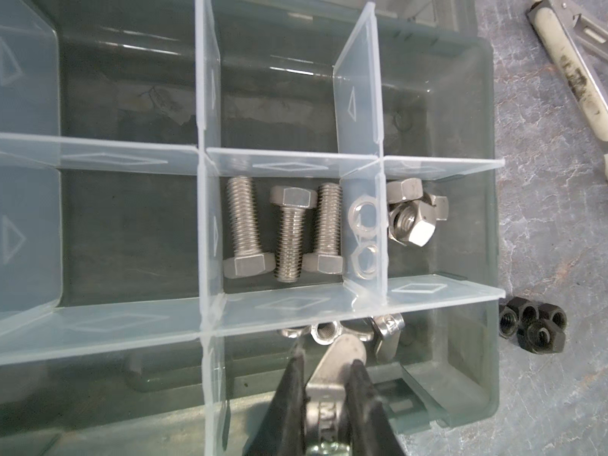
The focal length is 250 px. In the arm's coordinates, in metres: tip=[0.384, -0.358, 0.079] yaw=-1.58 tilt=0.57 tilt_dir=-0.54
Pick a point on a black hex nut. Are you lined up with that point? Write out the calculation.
Black hex nut: at (550, 312)
Going straight down, the gripper lands at: (324, 372)
Error right in the picture ~ 0.207 m
Error up in the picture ~ -0.014 m, ignoring height (the point only appears above the landing spot because of the viewpoint)
Picture right, in the arm's axes = (cos(yaw), sin(yaw)) = (cos(-1.58), sin(-1.58)) = (-0.009, -1.000)
Picture up, in the arm's axes = (-sin(yaw), cos(yaw)) = (1.000, -0.009)
Move = error right * picture right + error up * picture up = 0.207 * (-0.009, -1.000) + (-0.014) * (1.000, -0.009) = (-0.016, -0.207) m
New position = tip + move = (0.384, -0.358) + (-0.016, -0.207) = (0.368, -0.565) m
Distance to move = sqrt((-0.016)**2 + (-0.207)**2) = 0.208 m
Lined up (within 0.02 m)? 0.208 >= 0.02, so no
